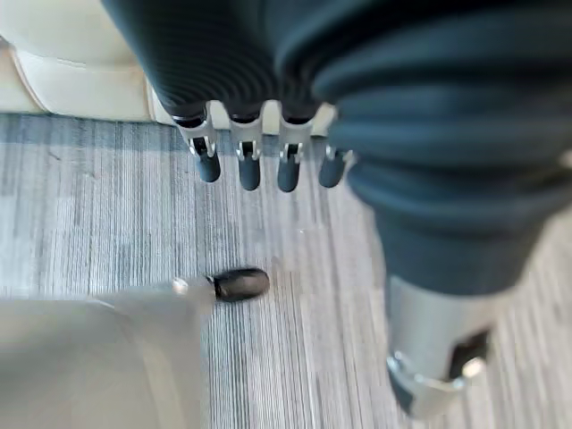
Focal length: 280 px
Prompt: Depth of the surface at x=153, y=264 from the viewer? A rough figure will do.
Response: approx. 59 centimeters

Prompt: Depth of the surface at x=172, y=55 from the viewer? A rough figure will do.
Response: approx. 7 centimeters

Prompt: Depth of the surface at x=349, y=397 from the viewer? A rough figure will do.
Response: approx. 65 centimeters

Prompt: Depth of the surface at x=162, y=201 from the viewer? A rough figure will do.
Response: approx. 62 centimeters

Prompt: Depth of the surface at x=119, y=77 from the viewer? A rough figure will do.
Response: approx. 45 centimeters

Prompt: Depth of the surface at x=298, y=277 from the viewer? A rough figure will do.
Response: approx. 66 centimeters

